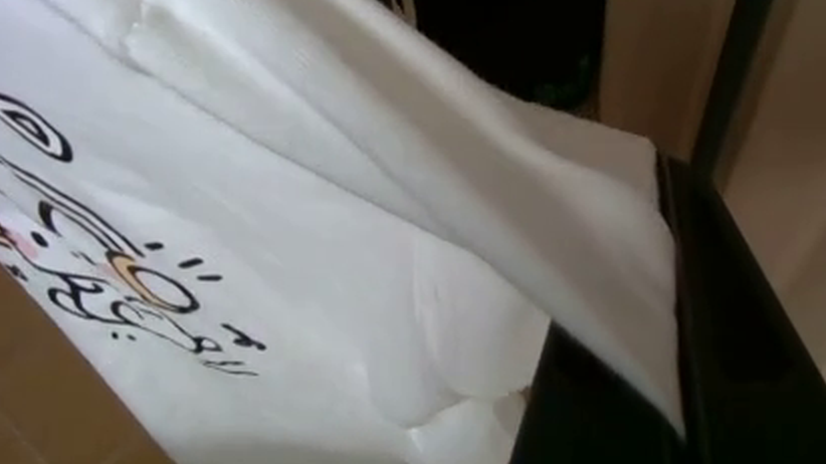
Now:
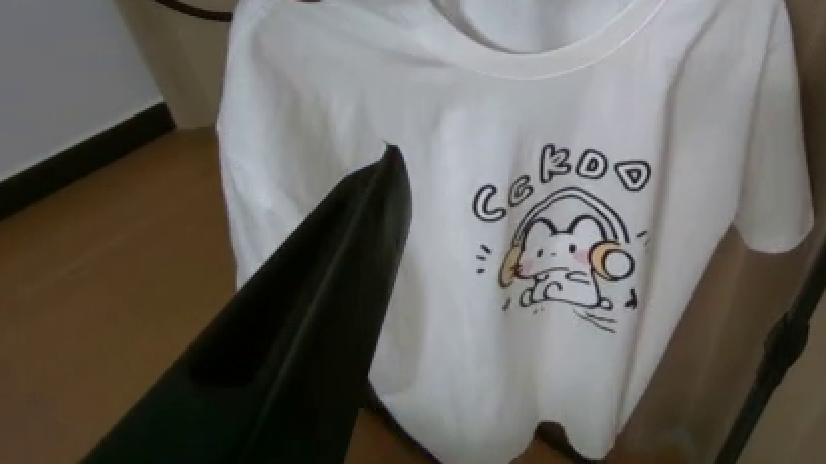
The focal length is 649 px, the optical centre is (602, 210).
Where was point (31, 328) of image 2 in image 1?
out of view
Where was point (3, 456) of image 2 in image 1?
out of view
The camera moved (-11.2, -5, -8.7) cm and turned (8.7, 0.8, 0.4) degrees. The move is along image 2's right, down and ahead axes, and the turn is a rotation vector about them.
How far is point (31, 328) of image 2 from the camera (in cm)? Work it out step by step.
Same point in image 1: out of view, so can't triangulate
Depth by eye ≈ 131.4 cm
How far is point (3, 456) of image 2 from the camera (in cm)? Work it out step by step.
Same point in image 1: out of view, so can't triangulate
Depth by eye ≈ 115.5 cm
